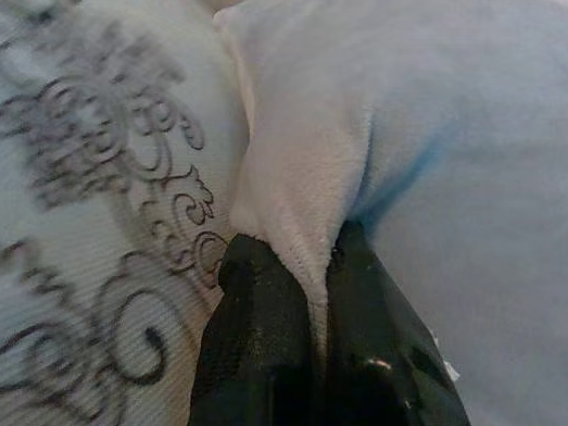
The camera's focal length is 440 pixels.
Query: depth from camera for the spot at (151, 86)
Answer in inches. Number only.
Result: 5.0
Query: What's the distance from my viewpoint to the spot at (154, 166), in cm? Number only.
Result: 11.4
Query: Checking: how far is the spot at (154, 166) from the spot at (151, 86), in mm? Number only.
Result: 29
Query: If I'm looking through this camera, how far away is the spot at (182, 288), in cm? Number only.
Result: 9.4
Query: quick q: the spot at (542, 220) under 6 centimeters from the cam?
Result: No
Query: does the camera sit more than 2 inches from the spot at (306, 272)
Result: Yes
